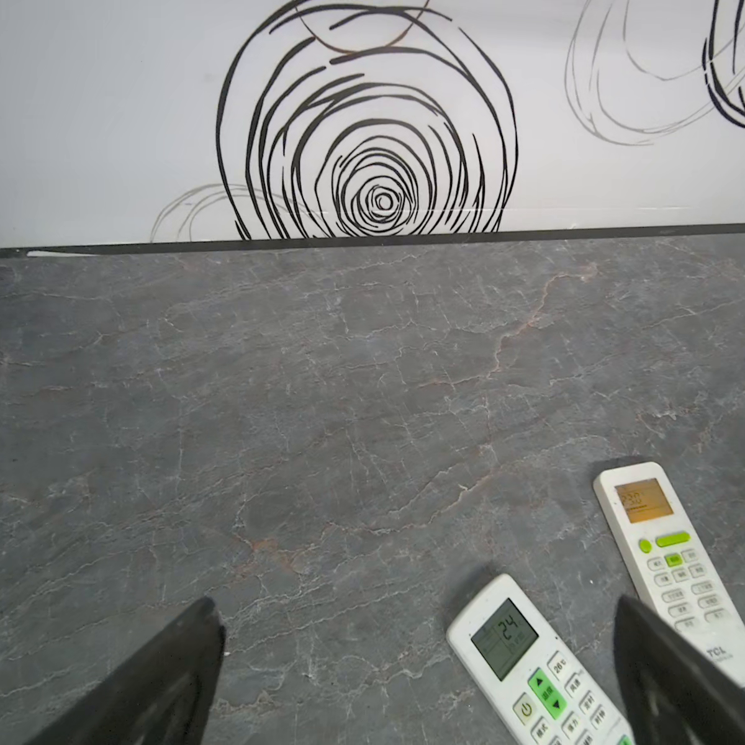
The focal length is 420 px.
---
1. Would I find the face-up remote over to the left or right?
right
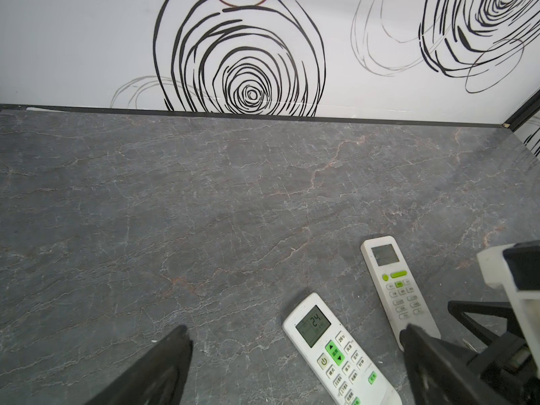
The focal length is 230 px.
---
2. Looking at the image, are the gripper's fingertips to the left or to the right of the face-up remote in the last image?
left
